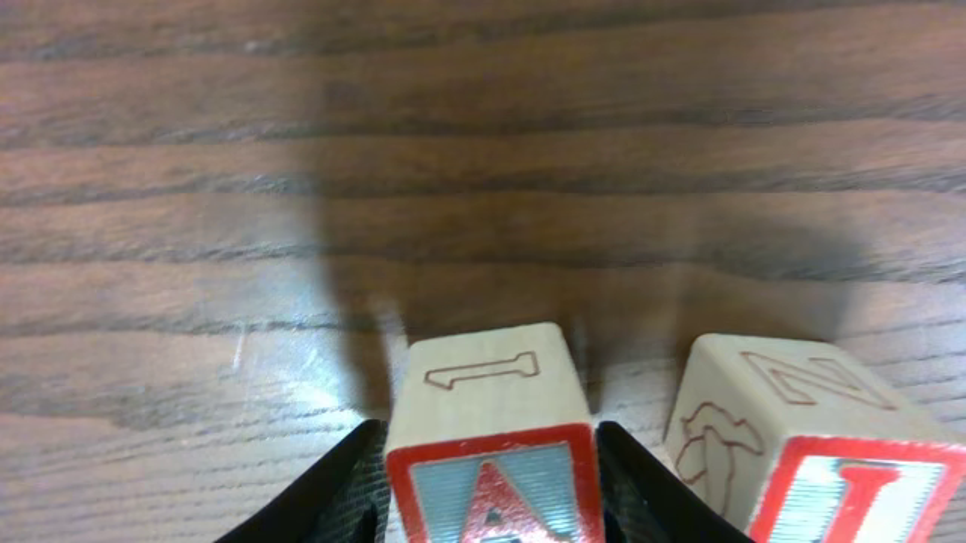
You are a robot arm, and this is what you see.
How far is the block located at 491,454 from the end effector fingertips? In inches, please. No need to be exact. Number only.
1
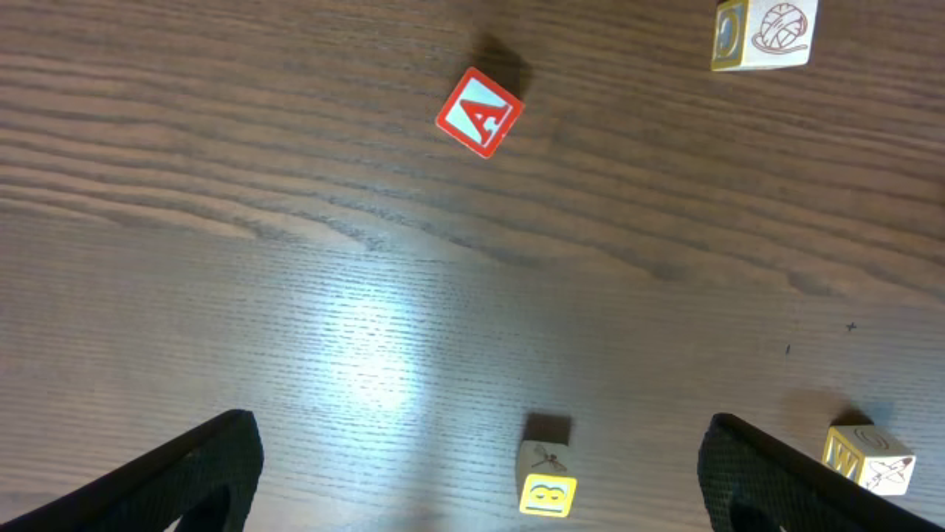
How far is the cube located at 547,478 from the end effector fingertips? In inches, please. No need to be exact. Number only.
8
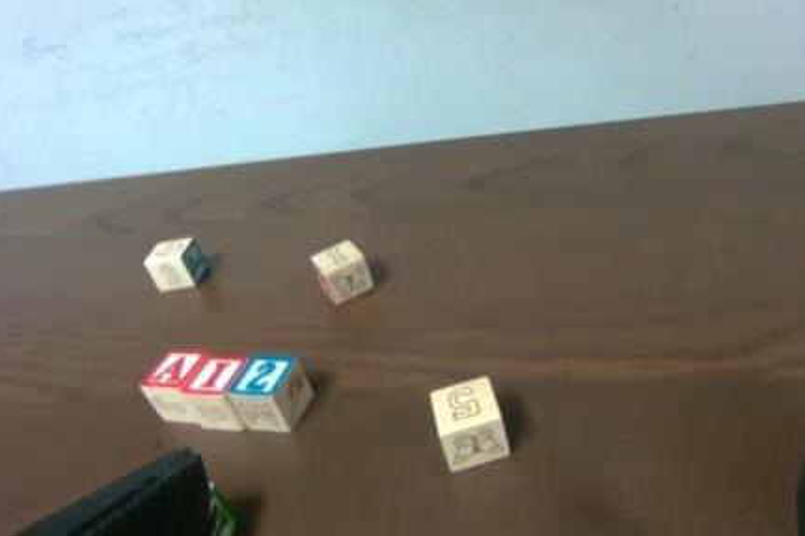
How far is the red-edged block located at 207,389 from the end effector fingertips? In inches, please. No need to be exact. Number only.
11
